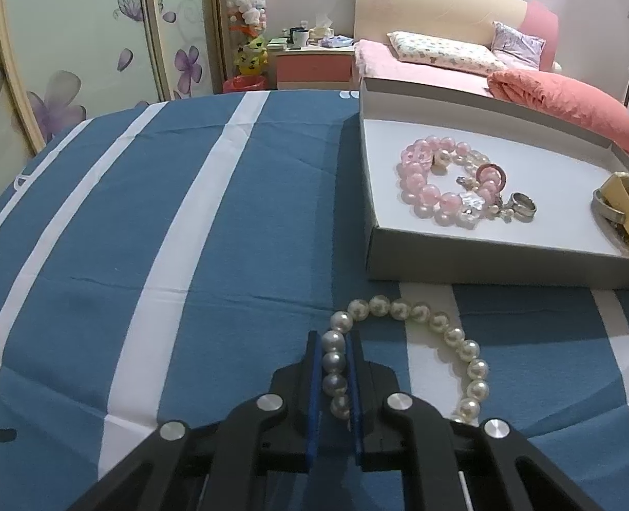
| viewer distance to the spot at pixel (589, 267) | 12 cm. |
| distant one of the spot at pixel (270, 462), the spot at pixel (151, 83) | The spot at pixel (151, 83). |
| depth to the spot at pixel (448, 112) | 26 cm. |
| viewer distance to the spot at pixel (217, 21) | 153 cm. |
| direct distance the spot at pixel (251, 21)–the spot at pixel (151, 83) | 80 cm. |
